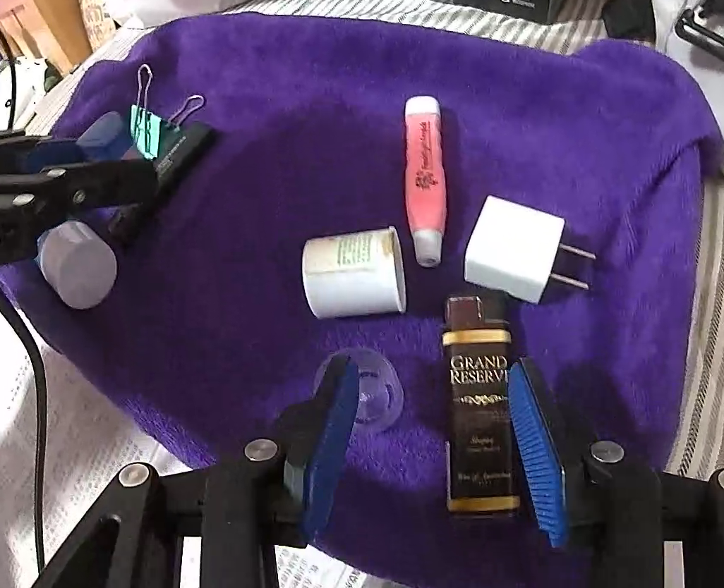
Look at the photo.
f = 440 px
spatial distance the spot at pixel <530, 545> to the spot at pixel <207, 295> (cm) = 16
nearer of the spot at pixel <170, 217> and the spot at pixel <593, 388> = spot at pixel <593, 388>
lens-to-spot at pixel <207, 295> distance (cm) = 18
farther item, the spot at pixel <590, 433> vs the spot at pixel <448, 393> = spot at pixel <448, 393>
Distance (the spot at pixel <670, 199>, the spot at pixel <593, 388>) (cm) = 8
